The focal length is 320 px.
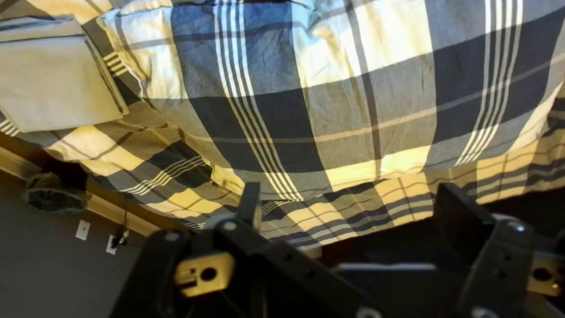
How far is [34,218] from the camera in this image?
5.599ft

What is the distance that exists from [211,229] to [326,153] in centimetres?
34.4

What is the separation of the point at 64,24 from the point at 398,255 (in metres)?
1.356

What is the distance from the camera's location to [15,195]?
1.669 meters

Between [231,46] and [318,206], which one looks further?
[318,206]

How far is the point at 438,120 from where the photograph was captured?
0.418 m

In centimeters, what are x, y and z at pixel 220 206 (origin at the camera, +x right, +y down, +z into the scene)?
(-20.2, 14.7, 102.5)

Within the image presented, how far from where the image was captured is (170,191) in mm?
912

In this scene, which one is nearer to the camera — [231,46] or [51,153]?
[231,46]

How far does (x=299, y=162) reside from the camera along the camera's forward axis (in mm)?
474

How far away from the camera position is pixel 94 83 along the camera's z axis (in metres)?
0.603

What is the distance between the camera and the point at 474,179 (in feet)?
3.481

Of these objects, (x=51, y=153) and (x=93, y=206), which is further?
(x=93, y=206)

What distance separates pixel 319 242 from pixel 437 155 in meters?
0.909

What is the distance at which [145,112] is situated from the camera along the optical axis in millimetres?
689

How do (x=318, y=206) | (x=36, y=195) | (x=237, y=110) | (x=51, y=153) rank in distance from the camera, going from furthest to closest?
(x=36, y=195)
(x=318, y=206)
(x=51, y=153)
(x=237, y=110)

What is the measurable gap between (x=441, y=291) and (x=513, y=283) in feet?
0.055

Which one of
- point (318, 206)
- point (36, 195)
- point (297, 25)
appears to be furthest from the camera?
point (36, 195)

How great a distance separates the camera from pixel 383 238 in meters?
1.391

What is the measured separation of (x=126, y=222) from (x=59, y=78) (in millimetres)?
1802

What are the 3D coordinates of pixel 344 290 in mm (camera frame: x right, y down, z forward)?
(14, 30, 75)

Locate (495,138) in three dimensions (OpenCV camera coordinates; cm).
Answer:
(31.6, -3.3, 48.8)

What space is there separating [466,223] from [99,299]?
7.306 feet
